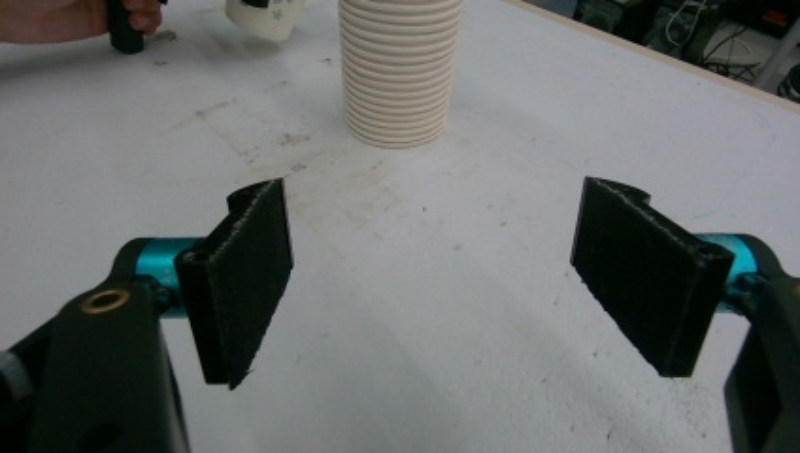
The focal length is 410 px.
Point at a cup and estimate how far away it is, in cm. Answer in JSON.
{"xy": [265, 19], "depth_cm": 33.0}
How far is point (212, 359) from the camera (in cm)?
7.3
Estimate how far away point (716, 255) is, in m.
0.071
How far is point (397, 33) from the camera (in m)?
0.220
